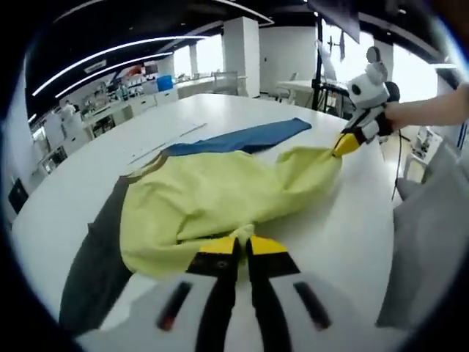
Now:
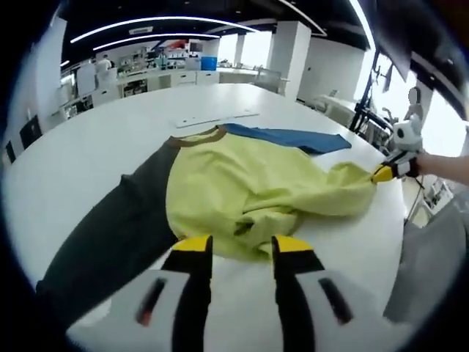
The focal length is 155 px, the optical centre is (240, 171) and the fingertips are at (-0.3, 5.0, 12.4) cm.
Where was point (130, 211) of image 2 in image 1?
[97, 256]
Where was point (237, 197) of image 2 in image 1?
[174, 222]
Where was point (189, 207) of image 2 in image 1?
[134, 243]
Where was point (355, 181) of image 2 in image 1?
[310, 164]
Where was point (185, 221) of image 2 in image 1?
[132, 257]
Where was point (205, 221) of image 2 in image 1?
[146, 254]
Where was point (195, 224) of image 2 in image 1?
[139, 257]
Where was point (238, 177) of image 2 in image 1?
[174, 201]
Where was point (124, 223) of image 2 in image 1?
[95, 265]
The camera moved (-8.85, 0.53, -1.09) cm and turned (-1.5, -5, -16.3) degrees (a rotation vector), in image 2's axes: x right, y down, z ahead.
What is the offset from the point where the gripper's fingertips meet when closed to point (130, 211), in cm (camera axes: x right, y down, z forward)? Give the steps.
Match in image 1: (97, 256)
Lens distortion: too large to triangulate
Estimated depth ≈ 16.5 cm
Right of the camera ≈ -15.1 cm
Down from the camera ≈ 5.5 cm
From the fingertips = (right, down, depth) − fingertips = (-15.1, 5.5, 16.5) − (-0.3, 5.0, 12.4) = (-14.8, 0.5, 4.1) cm
Between the fingers? no
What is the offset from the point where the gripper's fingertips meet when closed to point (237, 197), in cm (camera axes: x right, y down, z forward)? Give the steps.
Match in image 1: (174, 222)
Lens distortion: too large to triangulate
Estimated depth ≈ 21.3 cm
Right of the camera ≈ -0.5 cm
Down from the camera ≈ 3.7 cm
From the fingertips = (right, down, depth) − fingertips = (-0.5, 3.7, 21.3) − (-0.3, 5.0, 12.4) = (-0.2, -1.3, 8.9) cm
Between the fingers? no
